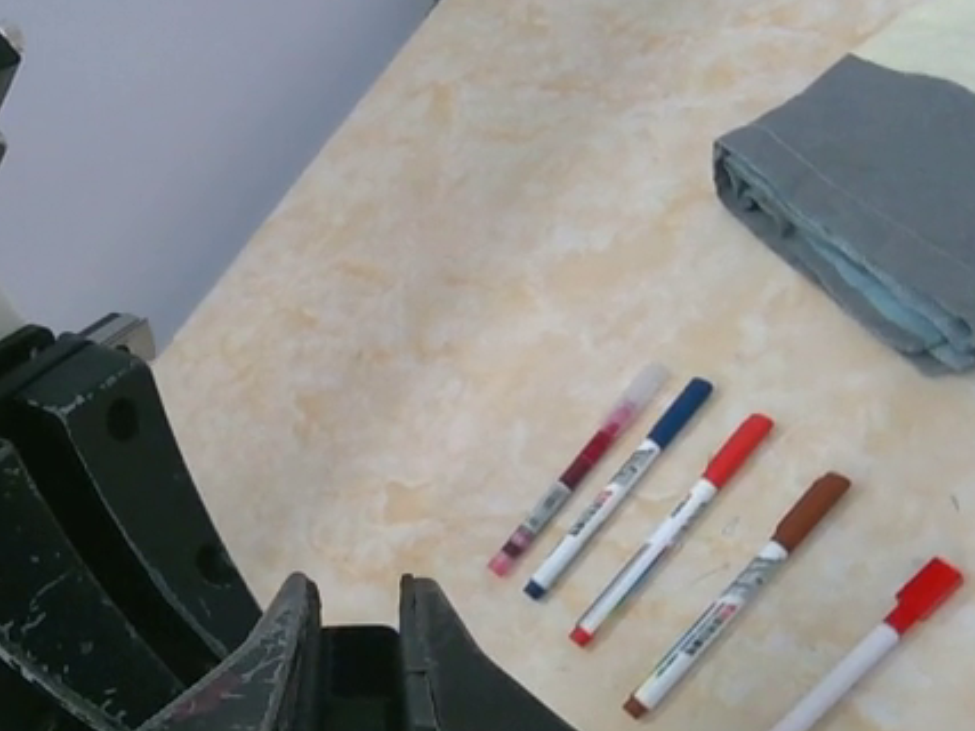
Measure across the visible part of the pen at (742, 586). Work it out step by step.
Real size: about 14.0 cm
Opposite edges: (631, 714), (840, 475)
Apparent size = sqrt((840 - 631)^2 + (714 - 475)^2) = 317 px
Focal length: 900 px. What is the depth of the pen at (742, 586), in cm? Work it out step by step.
Distance from the camera = focal length * real size / apparent size = 900 * 14.0 / 317 = 39.7 cm
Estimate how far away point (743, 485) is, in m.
0.425
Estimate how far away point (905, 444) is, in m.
0.395
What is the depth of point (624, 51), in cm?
63.2
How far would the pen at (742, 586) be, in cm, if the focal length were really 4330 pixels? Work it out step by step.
Distance from the camera = focal length * real size / apparent size = 4330 * 14.0 / 317 = 191.2 cm
